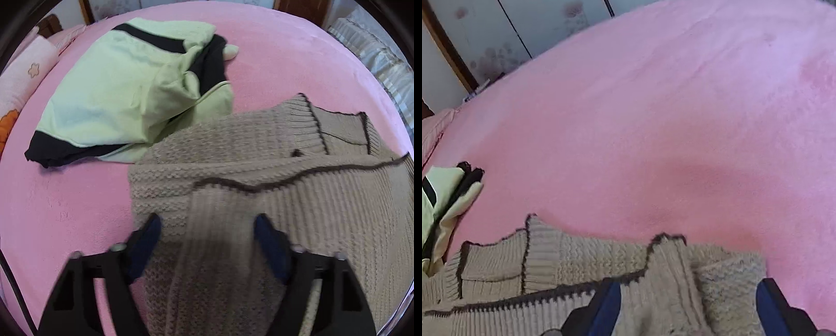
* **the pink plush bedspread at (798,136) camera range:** 21.4 cm
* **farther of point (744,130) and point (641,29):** point (641,29)
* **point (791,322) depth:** 6.2 cm
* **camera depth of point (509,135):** 57.5 cm
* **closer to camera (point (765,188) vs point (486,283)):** point (765,188)
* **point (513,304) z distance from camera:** 21.9 cm
